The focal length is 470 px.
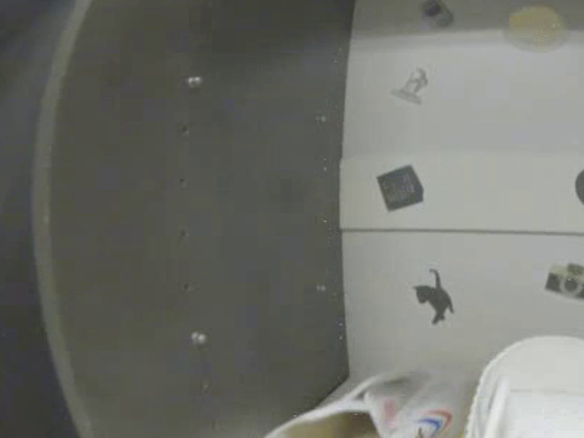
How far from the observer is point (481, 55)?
28.3cm

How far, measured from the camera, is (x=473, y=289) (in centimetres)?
27.8

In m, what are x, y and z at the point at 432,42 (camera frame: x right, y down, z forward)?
(0.084, -0.145, 0.299)

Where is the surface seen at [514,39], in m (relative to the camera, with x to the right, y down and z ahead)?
(0.132, -0.147, 0.273)

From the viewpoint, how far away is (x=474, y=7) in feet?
0.941

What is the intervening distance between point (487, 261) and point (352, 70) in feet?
0.598

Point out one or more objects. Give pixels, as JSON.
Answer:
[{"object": "open shoe cabinet", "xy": [192, 251]}, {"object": "white back panel", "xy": [536, 138]}]

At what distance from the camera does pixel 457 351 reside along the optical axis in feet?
0.921

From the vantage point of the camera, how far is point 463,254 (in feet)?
0.927

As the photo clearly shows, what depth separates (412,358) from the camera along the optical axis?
0.296m

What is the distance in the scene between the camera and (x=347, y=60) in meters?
0.327

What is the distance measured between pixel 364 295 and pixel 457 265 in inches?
2.71

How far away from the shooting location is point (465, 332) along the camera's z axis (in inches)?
10.97
